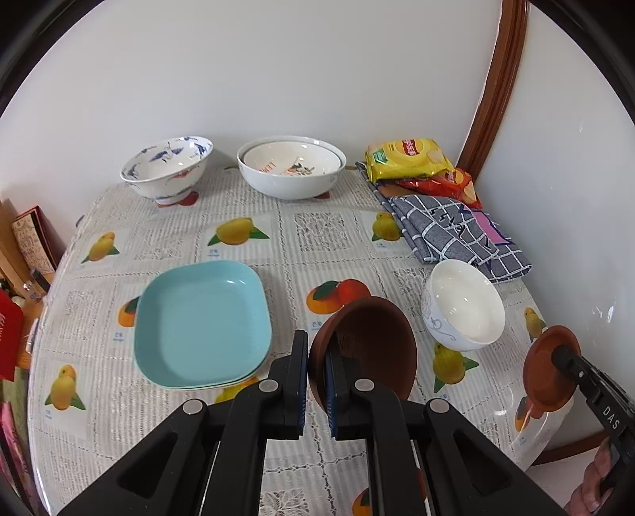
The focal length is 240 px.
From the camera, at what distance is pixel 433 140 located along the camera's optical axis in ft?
1.423

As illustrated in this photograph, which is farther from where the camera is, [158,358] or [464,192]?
[464,192]

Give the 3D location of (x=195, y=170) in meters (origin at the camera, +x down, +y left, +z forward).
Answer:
(-0.171, 0.192, 0.335)

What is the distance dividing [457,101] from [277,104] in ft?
1.528

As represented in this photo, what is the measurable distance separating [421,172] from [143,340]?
0.529 m

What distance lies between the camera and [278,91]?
385 mm

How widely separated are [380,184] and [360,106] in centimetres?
19.0

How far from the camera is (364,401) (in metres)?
0.068

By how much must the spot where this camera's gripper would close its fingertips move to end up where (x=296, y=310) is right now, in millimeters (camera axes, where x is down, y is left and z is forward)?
(4, 20, 149)

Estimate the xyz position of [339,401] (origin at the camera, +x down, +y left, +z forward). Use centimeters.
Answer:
(3.9, -0.8, 6.9)

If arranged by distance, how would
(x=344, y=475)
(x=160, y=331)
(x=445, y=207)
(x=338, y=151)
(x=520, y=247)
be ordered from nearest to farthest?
(x=344, y=475) → (x=160, y=331) → (x=445, y=207) → (x=338, y=151) → (x=520, y=247)

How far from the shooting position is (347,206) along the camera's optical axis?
1.372ft

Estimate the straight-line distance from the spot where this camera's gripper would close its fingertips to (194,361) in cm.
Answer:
15.6

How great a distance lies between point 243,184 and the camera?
1.420 ft

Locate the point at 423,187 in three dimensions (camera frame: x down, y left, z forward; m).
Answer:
(-0.192, -0.237, 0.464)

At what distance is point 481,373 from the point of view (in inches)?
9.76

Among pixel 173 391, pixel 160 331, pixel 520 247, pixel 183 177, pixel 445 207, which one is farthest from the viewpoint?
pixel 520 247

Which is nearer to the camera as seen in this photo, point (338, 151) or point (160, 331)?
point (160, 331)

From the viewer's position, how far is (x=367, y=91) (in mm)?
414

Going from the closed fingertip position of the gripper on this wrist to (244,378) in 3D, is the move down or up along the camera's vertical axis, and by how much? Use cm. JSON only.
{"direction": "down", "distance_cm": 5.0}

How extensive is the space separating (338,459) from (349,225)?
326 mm

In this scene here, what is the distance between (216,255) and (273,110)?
33.3cm

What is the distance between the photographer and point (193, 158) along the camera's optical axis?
0.405 m

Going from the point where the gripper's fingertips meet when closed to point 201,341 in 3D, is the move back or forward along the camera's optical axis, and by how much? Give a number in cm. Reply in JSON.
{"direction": "forward", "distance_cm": 9.9}

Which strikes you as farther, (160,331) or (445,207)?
(445,207)

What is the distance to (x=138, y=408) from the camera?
0.176 metres
